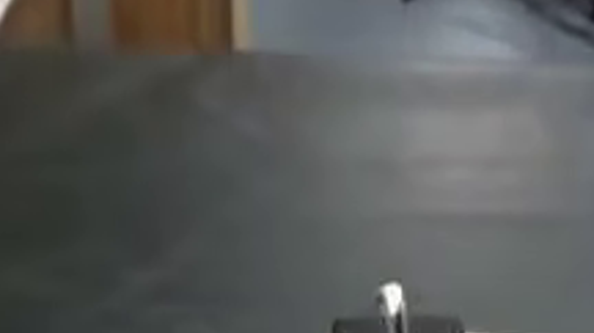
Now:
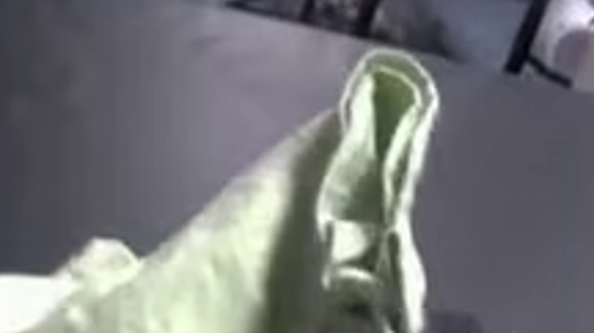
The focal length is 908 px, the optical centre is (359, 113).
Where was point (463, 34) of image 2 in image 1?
out of view
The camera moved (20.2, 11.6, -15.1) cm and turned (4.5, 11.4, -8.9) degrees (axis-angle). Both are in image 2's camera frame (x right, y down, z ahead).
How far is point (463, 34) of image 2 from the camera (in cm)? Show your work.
Same point in image 1: out of view, so can't triangulate
Depth ≈ 325.8 cm
